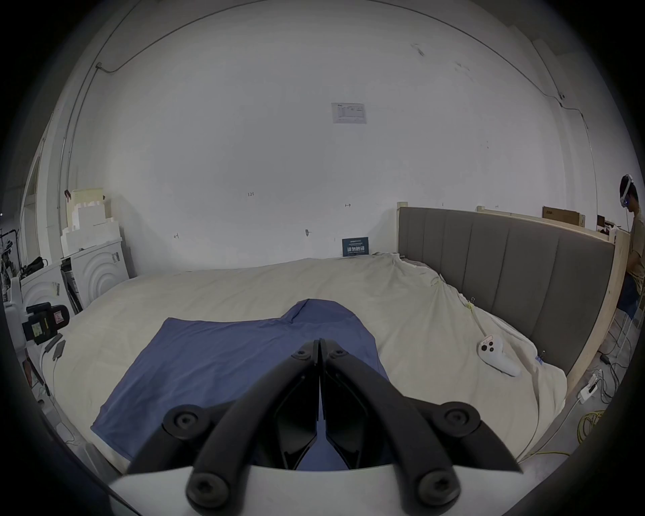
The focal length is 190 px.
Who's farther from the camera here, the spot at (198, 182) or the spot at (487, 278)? spot at (198, 182)
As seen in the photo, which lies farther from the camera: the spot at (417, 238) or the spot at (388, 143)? spot at (388, 143)
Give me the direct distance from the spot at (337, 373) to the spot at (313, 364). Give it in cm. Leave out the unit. 1.4
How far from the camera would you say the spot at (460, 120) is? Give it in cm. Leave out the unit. 102.2
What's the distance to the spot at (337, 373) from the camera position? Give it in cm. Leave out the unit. 7.3
